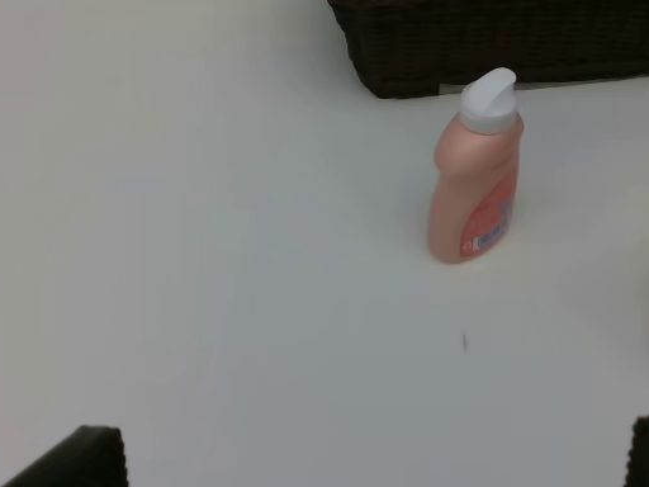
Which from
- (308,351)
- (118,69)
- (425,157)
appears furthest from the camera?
(118,69)

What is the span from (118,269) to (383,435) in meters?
0.203

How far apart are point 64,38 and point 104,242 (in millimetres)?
233

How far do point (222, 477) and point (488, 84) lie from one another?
24.6 centimetres

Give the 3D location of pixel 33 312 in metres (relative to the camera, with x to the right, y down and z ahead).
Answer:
(-0.178, 0.042, 0.482)

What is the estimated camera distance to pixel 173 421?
0.427 metres

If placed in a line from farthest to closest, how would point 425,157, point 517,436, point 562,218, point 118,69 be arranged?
1. point 118,69
2. point 425,157
3. point 562,218
4. point 517,436

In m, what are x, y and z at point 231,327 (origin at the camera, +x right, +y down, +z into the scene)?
(-0.056, 0.050, 0.461)

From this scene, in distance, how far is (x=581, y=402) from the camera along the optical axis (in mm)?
411

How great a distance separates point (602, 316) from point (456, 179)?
0.120 m

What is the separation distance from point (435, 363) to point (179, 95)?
299 millimetres

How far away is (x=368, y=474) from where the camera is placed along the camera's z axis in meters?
0.397

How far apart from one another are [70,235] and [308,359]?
19.0cm

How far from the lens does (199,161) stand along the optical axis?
1.806ft

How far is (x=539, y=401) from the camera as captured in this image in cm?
41.3

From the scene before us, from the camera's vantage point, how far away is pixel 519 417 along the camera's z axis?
16.09 inches

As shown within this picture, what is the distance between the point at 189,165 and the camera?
1.803ft

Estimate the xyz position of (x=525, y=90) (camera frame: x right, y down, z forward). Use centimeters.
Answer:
(14.7, -11.2, 56.5)

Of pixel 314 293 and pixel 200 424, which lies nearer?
pixel 200 424

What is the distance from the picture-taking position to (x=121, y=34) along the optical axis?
0.651 meters

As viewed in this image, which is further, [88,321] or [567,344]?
[88,321]

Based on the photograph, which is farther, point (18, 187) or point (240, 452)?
point (18, 187)

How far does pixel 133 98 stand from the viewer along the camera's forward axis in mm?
599
